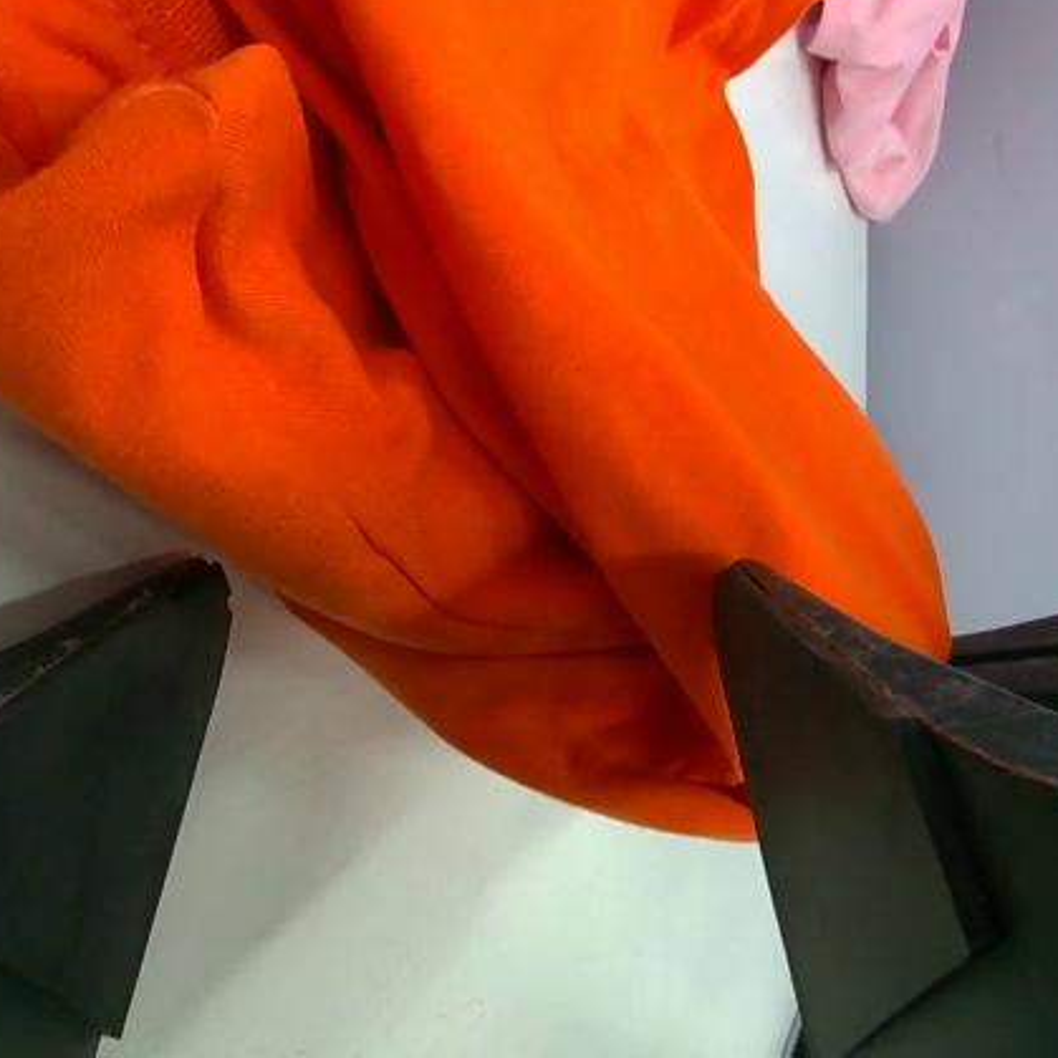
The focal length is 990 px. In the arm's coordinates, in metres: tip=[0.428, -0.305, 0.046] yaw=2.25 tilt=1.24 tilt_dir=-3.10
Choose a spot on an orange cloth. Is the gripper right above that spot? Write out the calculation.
Orange cloth: pixel (198, 172)
Where the gripper would land: (455, 573)
Gap right in the image ≈ -0.053 m
Gap up in the image ≈ 0.047 m
Image right, in the arm's axes = (cos(yaw), sin(yaw)) = (cos(2.25), sin(2.25)) = (-0.628, 0.778)
Image up, in the arm's axes = (-sin(yaw), cos(yaw)) = (-0.778, -0.628)
Move = gap right × image right + gap up × image up = -0.053 × (-0.628, 0.778) + 0.047 × (-0.778, -0.628) = (-0.003, -0.071) m
New position = tip + move = (0.428, -0.305) + (-0.003, -0.071) = (0.425, -0.376) m
Length of the move = √((-0.003)² + (-0.071)²) = 0.071 m
Lined up (within 0.02 m)? 0.071 ≥ 0.02, so no
